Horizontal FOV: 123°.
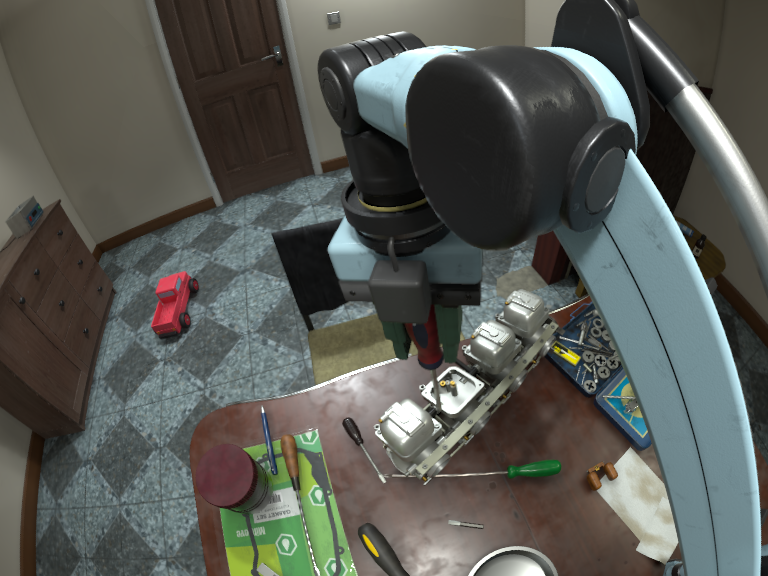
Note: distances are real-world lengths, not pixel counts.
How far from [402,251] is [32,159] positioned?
3.030 metres

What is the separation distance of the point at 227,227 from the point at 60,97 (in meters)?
1.715

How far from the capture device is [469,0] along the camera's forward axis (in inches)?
80.23

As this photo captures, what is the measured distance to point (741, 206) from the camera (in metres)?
0.068

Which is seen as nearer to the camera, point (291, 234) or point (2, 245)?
point (291, 234)

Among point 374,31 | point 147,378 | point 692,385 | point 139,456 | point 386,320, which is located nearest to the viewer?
point 692,385

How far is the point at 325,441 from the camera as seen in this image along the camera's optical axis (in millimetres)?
540

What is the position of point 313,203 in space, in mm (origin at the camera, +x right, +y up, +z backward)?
(-494, 592, -2419)

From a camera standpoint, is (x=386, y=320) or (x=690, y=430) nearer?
(x=690, y=430)

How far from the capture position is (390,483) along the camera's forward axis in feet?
1.581

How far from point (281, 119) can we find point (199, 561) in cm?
265.6

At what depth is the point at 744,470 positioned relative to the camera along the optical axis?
58 millimetres

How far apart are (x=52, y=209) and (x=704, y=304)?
243.3cm

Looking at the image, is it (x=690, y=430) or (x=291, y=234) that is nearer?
(x=690, y=430)

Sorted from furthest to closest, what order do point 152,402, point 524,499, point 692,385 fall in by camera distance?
point 152,402 → point 524,499 → point 692,385

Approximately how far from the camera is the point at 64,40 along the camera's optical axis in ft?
4.180

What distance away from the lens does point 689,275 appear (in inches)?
2.75

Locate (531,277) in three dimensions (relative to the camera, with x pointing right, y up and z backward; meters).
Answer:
(0.752, 0.054, -1.711)

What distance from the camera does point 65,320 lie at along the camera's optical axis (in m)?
1.381

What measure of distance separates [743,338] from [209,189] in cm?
371.0

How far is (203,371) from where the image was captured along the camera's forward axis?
151.9 centimetres

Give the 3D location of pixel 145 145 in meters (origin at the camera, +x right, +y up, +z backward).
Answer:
(-1.749, 1.045, -2.062)

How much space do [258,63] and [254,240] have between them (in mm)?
1240
